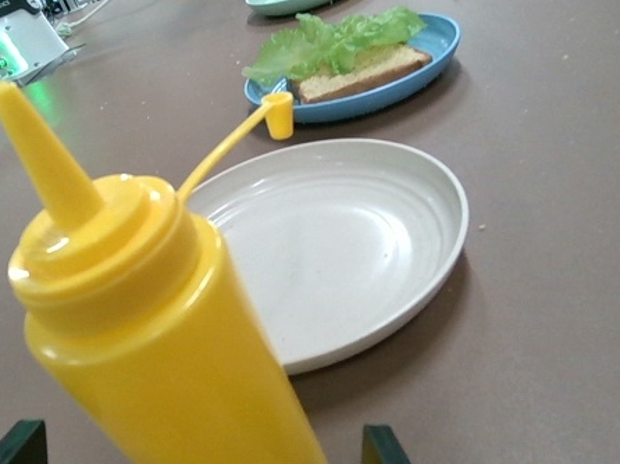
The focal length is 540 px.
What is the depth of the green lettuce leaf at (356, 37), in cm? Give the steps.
Real span ≈ 15.5 cm
Opposite edges: (258, 54), (423, 27)
Span in the image = √((423 − 258)² + (54 − 27)²) = 167 px
Depth = focal length × real span ÷ span in the image = 540 × 15.5 ÷ 167 = 50.1 cm
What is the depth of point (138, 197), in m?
0.10
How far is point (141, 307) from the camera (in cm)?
9.7
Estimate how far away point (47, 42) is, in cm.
105.6
